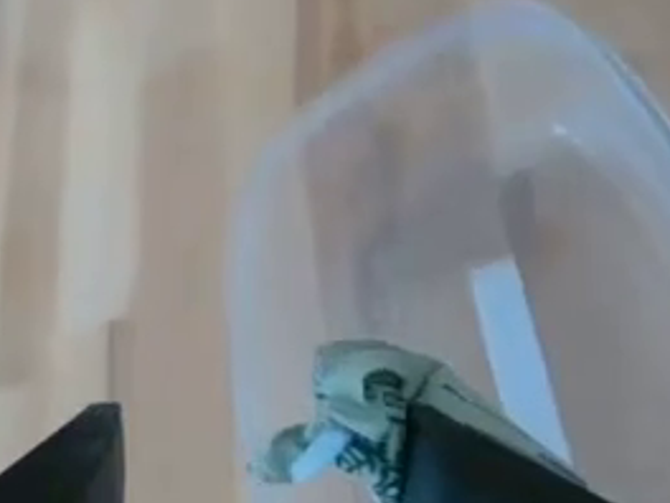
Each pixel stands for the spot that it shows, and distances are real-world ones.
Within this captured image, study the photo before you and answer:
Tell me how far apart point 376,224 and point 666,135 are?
0.233 ft

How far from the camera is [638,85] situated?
200 millimetres

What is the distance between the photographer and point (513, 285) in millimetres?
200

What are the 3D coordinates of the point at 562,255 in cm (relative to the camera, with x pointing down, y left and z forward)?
(0.1, -4.9, 19.6)

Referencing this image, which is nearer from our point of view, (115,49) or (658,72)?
(658,72)

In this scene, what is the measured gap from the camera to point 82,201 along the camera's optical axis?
30.5 cm

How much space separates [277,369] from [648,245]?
3.84 inches

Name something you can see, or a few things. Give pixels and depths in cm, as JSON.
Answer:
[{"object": "tub", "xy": [562, 316], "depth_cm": 19.2}]

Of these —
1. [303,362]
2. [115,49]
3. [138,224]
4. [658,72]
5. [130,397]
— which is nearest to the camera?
[658,72]

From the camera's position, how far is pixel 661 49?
200 mm

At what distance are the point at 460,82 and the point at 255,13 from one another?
8.8 cm

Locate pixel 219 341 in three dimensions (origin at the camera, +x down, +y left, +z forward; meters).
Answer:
(0.027, 0.035, 0.246)

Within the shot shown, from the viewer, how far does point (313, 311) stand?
0.753ft

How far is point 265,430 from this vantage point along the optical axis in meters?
0.226

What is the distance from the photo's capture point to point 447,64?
23.1 cm

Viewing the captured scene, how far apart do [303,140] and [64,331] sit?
114 mm

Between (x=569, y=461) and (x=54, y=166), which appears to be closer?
(x=569, y=461)

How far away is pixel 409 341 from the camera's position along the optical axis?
0.210 metres
